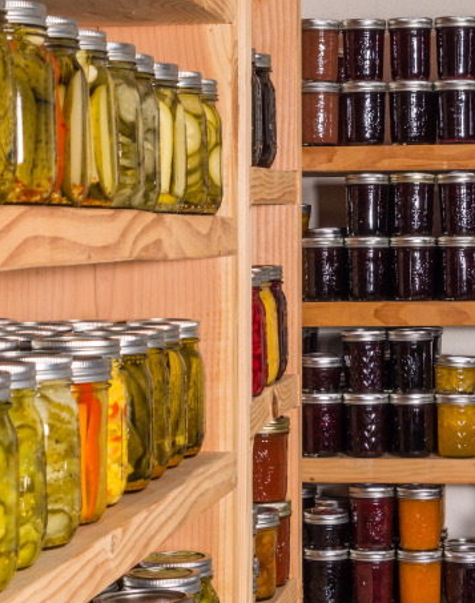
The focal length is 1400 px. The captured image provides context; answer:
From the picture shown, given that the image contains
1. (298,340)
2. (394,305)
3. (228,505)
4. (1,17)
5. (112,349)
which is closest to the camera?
(1,17)

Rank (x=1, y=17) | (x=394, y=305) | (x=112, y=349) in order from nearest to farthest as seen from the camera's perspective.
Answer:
(x=1, y=17)
(x=112, y=349)
(x=394, y=305)

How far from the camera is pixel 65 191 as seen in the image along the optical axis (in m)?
1.05

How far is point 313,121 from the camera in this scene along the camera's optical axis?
8.60 ft

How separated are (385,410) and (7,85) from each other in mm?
1792

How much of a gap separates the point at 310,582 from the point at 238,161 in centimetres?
129

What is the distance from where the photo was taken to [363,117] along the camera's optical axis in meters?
2.63

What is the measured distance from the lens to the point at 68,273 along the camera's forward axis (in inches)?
64.1

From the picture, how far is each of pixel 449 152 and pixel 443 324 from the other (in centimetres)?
32

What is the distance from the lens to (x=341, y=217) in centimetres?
297

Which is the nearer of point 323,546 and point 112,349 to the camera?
point 112,349

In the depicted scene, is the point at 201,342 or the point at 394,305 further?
the point at 394,305

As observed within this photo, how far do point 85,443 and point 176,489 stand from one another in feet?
0.66

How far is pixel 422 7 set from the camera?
2.90 m

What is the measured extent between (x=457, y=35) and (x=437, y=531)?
36.5 inches

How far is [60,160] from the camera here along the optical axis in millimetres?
1032

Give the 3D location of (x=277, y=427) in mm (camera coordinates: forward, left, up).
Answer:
(1910, -54, -172)

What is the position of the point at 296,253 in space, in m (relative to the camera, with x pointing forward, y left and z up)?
(2.05, -0.09, 0.07)

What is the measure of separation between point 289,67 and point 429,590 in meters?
1.09

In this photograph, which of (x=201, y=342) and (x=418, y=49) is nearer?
(x=201, y=342)

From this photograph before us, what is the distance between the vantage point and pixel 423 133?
261cm

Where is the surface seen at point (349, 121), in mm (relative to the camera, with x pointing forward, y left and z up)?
(2634, -212, 340)

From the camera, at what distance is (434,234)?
8.69ft
